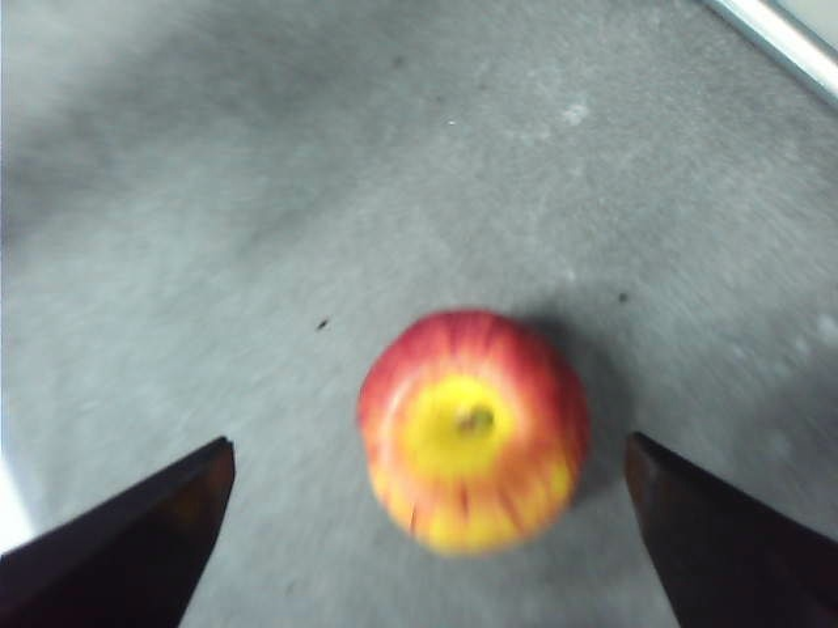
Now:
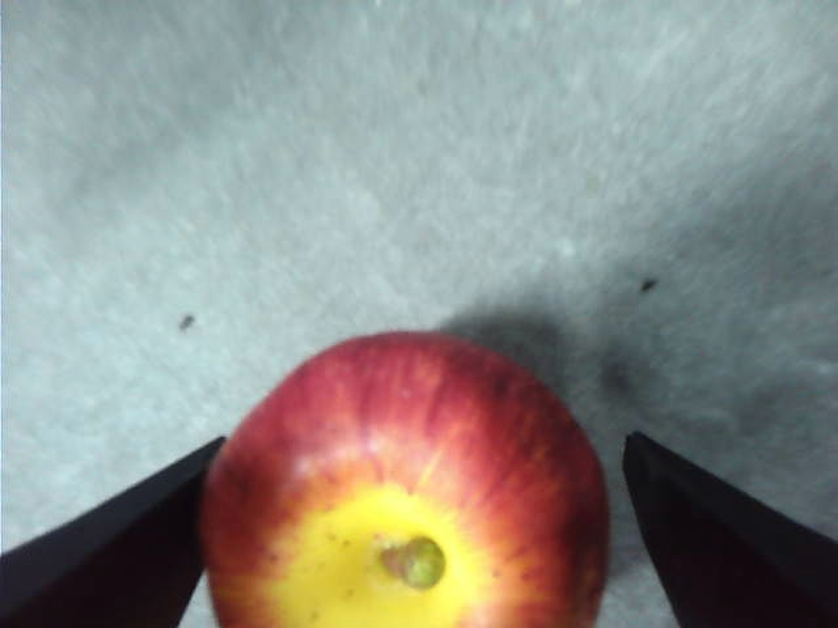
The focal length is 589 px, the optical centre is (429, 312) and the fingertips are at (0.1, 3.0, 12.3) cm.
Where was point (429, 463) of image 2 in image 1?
[485, 363]
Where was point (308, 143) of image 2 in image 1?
[405, 210]
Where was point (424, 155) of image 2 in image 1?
[480, 217]
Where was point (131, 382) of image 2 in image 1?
[284, 364]
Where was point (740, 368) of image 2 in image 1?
[682, 348]
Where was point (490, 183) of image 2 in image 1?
[521, 234]
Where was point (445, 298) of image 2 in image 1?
[493, 308]
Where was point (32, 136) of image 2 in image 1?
[223, 206]
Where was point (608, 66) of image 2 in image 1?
[596, 163]
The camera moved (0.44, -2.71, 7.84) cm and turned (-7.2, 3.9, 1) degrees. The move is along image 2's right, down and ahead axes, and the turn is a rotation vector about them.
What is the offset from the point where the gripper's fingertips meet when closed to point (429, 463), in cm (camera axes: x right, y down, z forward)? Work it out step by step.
Match in image 1: (485, 363)
Lens distortion: small
With the camera's turn undone = (485, 363) rotated by (7.2, -3.9, -1) degrees = (445, 288)
Shift in y = 288 − 463 = -175 px
Pixels from centre = 288 − 312 = -24 px
Depth = (focal length × move down − pixels from centre × move ahead) / shift = (589 × (-2.71) − (-24) × 7.84) / (-175) = (-1596.19 − (-188.16)) / (-175) = -1408.03 / (-175) = 8.0 cm
Right of the camera = (x − centre x) × depth / focal length = (429 − 429) × 8.0 / 589 = 0.0 cm
Down from the camera = (y − centre y) × depth / focal length = (463 − 312) × 8.0 / 589 = 2.1 cm
From the fingertips = (right, down, depth) − fingertips = (0.0, 2.1, 8.0) − (0.1, 3.0, 12.3) = (-0.1, -0.9, -4.3) cm
If I closed now, would that point be between the fingertips? no
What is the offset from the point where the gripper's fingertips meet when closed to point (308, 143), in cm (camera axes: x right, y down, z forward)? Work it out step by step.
Match in image 1: (405, 210)
Lens distortion: small
With the camera's turn undone = (405, 210) rotated by (7.2, -3.9, -1) degrees = (361, 132)
Shift in x = 361 − 308 = 53 px
Pixels from centre = 361 − 429 = -68 px
Depth = (focal length × move right − pixels from centre × move ahead) / shift = (589 × 0.44 − (-68) × 7.84) / 53 = (259.16 − (-533.12)) / 53 = 792.28 / 53 = 14.9 cm
Right of the camera = (x − centre x) × depth / focal length = (308 − 429) × 14.9 / 589 = -3.1 cm
Down from the camera = (y − centre y) × depth / focal length = (143 − 312) × 14.9 / 589 = -4.3 cm
From the fingertips = (right, down, depth) − fingertips = (-3.1, -4.3, 14.9) − (0.1, 3.0, 12.3) = (-3.2, -7.3, 2.6) cm
If I closed now, would that point be between the fingertips? no
